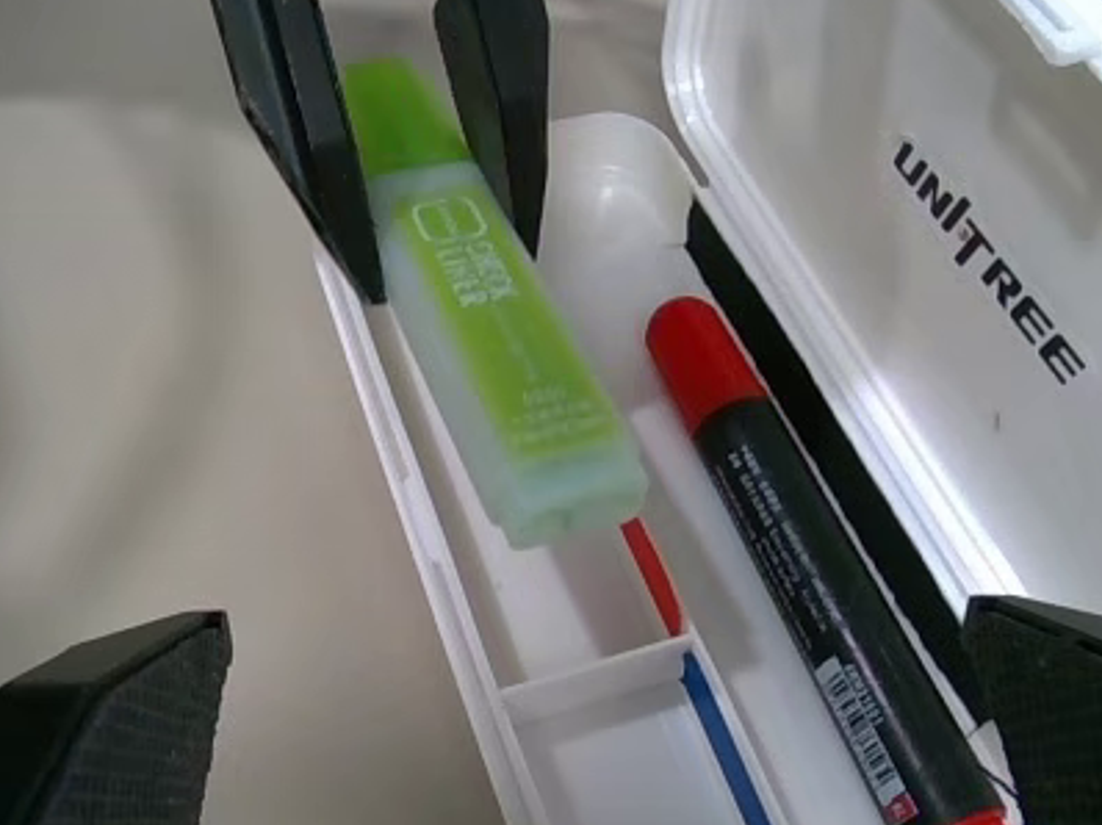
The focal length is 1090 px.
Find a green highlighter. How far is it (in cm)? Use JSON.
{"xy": [544, 441], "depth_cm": 16.3}
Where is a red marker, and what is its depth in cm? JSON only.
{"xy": [920, 771], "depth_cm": 17.9}
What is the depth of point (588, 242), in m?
0.26
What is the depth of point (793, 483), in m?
0.20
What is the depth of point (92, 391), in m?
0.24
